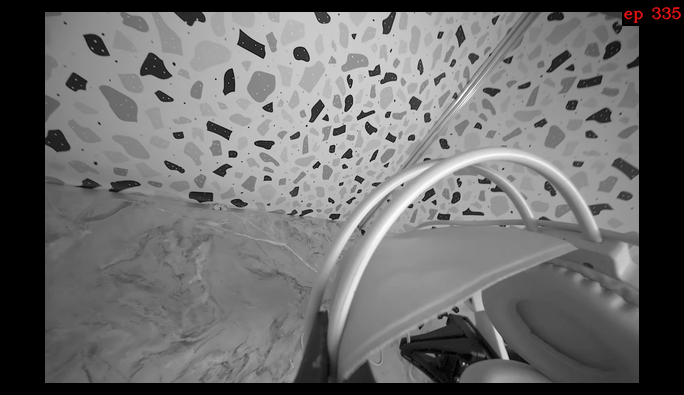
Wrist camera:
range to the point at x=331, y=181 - 76.4 cm.
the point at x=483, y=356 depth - 23.5 cm.
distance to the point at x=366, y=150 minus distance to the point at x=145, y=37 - 39.9 cm.
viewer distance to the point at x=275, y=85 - 47.7 cm.
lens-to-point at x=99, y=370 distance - 27.9 cm.
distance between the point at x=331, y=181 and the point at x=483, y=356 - 61.4 cm.
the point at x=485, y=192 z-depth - 70.2 cm.
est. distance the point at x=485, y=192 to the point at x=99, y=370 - 95.6 cm.
